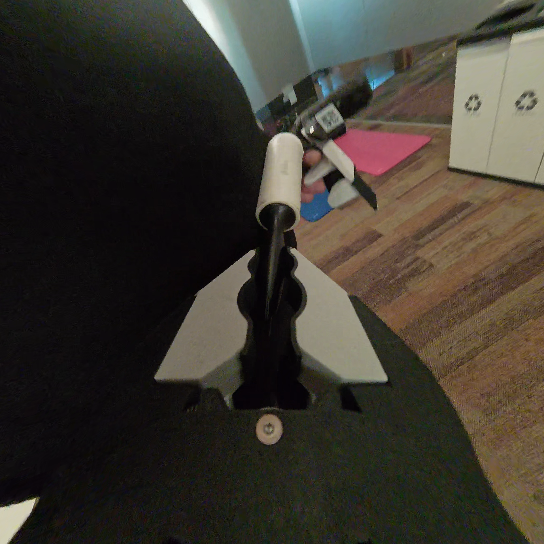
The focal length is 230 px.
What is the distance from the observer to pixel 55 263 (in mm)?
128

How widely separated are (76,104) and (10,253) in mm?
86

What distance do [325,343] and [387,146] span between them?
2794mm

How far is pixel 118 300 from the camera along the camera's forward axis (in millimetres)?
150

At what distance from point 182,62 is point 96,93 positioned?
0.234ft

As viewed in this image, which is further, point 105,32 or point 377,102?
point 377,102

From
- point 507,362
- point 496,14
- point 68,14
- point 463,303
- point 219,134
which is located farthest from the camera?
point 496,14

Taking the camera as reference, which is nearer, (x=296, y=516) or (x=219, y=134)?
(x=296, y=516)

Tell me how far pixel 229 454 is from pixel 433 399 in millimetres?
52

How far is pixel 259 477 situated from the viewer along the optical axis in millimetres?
43

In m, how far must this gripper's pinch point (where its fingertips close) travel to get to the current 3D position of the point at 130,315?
0.106

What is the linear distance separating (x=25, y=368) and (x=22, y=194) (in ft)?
0.317

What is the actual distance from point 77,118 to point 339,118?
0.339m

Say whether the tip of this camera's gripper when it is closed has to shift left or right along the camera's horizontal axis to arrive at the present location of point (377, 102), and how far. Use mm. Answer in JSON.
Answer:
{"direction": "right", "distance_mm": 1427}

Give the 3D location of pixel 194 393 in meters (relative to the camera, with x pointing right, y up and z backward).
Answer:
(-0.021, -0.032, -0.061)

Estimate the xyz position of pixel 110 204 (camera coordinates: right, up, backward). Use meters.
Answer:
(-0.098, 0.041, -0.138)

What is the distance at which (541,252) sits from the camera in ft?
3.542

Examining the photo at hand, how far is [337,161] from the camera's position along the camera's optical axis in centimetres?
27.2

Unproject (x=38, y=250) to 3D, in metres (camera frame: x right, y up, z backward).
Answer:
(-0.125, 0.011, -0.122)

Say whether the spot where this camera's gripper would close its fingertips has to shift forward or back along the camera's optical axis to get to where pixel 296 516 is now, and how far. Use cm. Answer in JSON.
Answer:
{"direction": "back", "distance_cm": 11.4}

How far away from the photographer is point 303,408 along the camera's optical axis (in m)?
0.198

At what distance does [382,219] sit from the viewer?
65.86 inches

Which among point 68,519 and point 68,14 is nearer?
point 68,519

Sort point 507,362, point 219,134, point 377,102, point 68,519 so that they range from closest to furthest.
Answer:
1. point 68,519
2. point 219,134
3. point 507,362
4. point 377,102

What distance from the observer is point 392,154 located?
84.42 inches

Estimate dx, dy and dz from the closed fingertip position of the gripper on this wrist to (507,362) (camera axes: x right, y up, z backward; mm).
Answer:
(914, -366, -732)

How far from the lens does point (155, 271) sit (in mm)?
163
